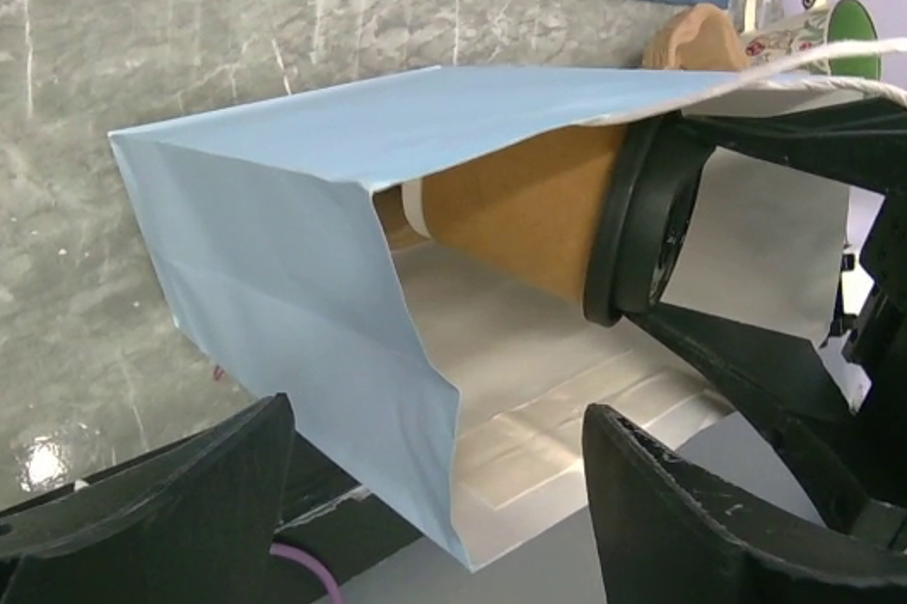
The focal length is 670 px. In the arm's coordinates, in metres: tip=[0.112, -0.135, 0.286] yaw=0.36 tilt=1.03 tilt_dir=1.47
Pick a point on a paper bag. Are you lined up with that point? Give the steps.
Paper bag: pixel (371, 325)
Going straight down, the gripper lands at: (160, 361)
Offset right in the picture ≈ -0.002 m
Offset up in the picture ≈ 0.020 m
Picture right, in the arm's axes = (cos(yaw), sin(yaw)) = (cos(0.36), sin(0.36)) = (0.936, 0.352)
Picture up, in the arm's axes = (-sin(yaw), cos(yaw)) = (-0.352, 0.936)
Move = offset right × picture right + offset up × picture up = -0.002 × (0.936, 0.352) + 0.020 × (-0.352, 0.936) = (-0.009, 0.018) m
Goal = tip + move = (0.112, -0.135) + (-0.009, 0.018) = (0.103, -0.117) m
Distance to move = √((-0.009)² + 0.018²) = 0.02012 m
Lined up (within 0.02 m)? 0.02012 ≥ 0.02, so no
